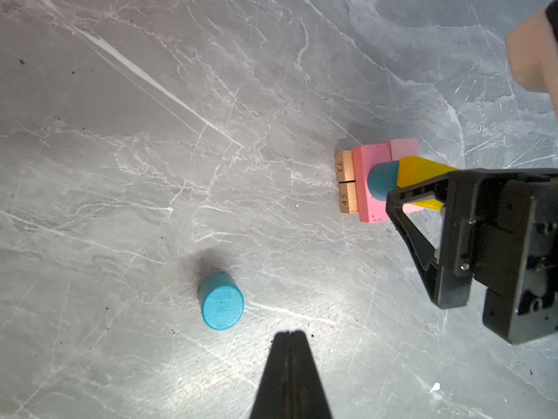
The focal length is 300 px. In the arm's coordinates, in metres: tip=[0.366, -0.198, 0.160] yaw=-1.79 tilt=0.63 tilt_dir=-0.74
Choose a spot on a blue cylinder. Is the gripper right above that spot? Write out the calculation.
Blue cylinder: pixel (219, 295)
Spot straight below the gripper: (222, 263)
Error right in the image ≈ -0.006 m
Error up in the image ≈ -0.014 m
Image right, in the arm's axes = (cos(yaw), sin(yaw)) = (cos(-1.79), sin(-1.79)) = (-0.217, -0.976)
Image up, in the arm's axes = (-sin(yaw), cos(yaw)) = (0.976, -0.217)
Move = error right × image right + error up × image up = -0.006 × (-0.217, -0.976) + (-0.014) × (0.976, -0.217) = (-0.012, 0.009) m
Target = tip + move = (0.366, -0.198) + (-0.012, 0.009) = (0.354, -0.189) m
Distance to move = √((-0.012)² + 0.009²) = 0.015 m
Lined up (within 0.02 m)? 0.015 < 0.02, so yes
